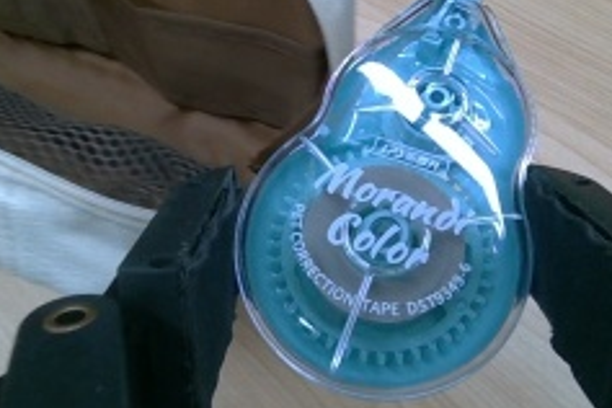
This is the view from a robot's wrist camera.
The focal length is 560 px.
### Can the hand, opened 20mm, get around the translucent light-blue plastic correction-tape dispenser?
No

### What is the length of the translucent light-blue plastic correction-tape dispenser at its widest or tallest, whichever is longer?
About 58mm

